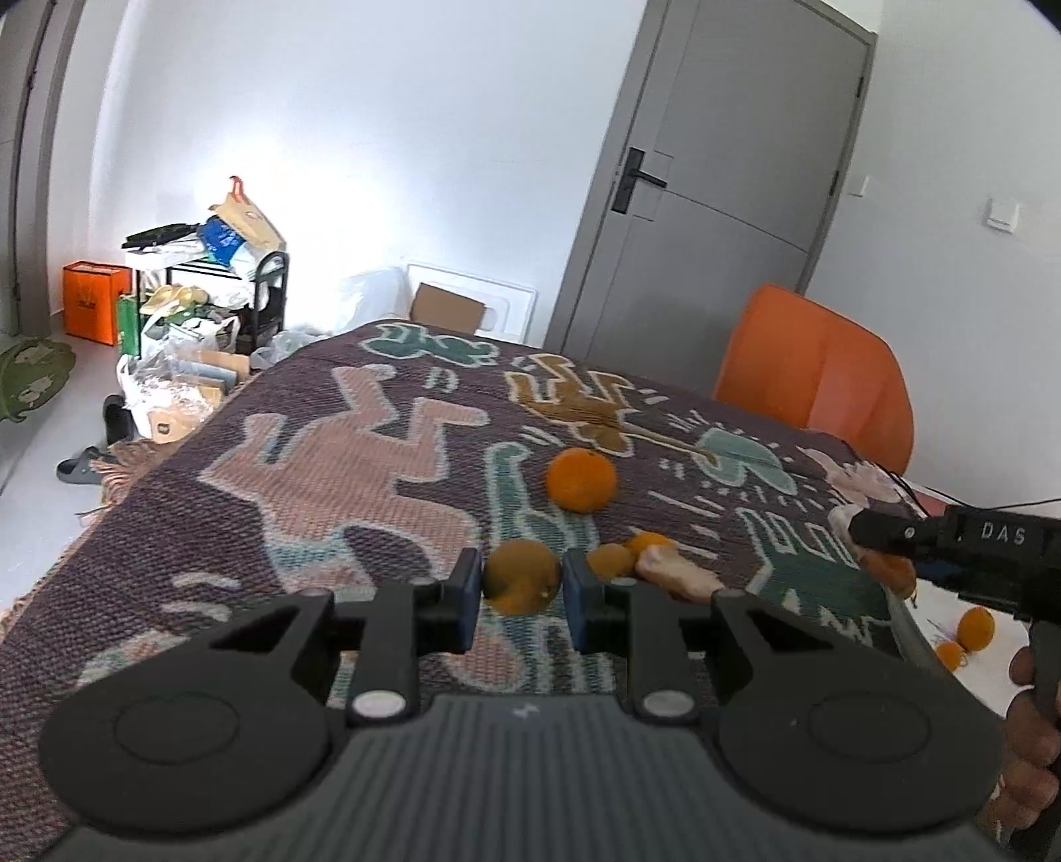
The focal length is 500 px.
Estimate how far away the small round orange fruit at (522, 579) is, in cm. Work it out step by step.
Real size ≈ 2.1 cm
Endpoints: (522, 539), (522, 615)
Size in pixels = 615 - 539 = 76 px
Distance from the camera = focal length × real size / size in pixels = 500 × 2.1 / 76 = 13.8 cm
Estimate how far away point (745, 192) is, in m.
1.444
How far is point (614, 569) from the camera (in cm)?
23.8
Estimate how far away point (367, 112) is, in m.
1.343
